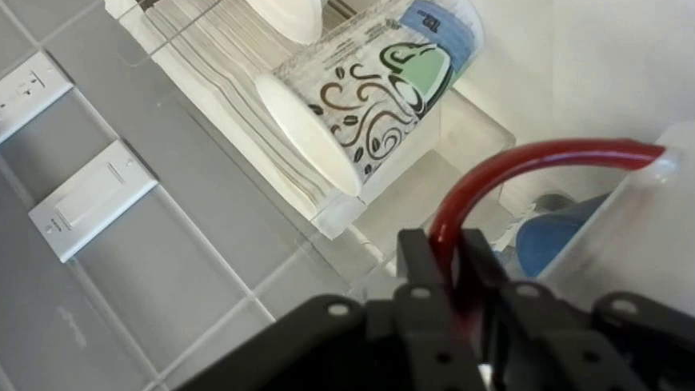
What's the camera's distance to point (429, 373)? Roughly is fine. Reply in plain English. From the viewpoint of this photo, point (429, 373) is 93 millimetres away.
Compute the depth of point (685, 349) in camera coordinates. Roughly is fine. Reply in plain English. From the viewpoint of this photo, point (685, 349) is 107 millimetres away.
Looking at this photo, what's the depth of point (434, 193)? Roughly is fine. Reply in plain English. Relative to the camera, point (434, 193) sits at a depth of 519 millimetres.
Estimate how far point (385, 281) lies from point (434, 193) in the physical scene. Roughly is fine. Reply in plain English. From point (434, 193) to point (385, 281) it is 89 millimetres.
